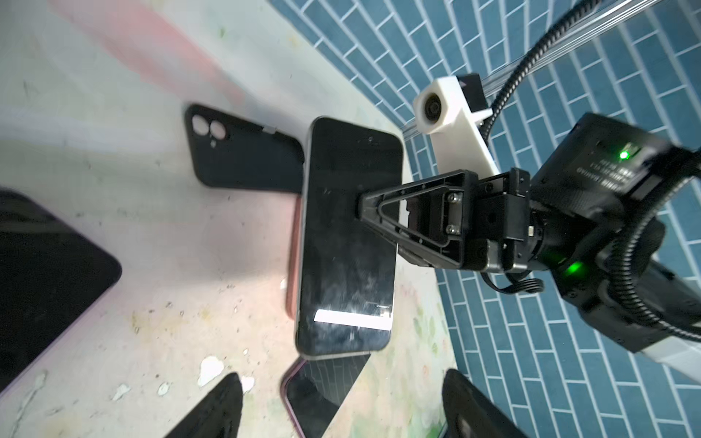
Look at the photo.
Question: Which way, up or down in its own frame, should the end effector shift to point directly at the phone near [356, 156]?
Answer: It's up in the gripper's frame.

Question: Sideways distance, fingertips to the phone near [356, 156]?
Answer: Close to 0.5in right.

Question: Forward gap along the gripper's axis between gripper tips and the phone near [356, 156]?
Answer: 4.0in ahead.

